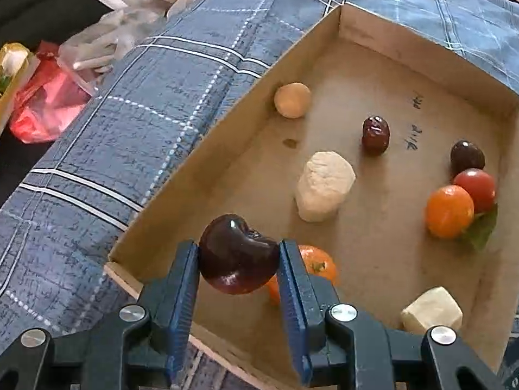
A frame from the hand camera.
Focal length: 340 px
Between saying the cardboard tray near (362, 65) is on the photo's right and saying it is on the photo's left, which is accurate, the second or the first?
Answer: the first
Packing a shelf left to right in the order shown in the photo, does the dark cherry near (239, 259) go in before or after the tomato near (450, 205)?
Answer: before
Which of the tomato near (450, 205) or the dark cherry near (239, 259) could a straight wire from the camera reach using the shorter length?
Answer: the dark cherry
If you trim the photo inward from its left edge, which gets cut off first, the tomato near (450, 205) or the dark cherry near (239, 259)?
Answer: the dark cherry
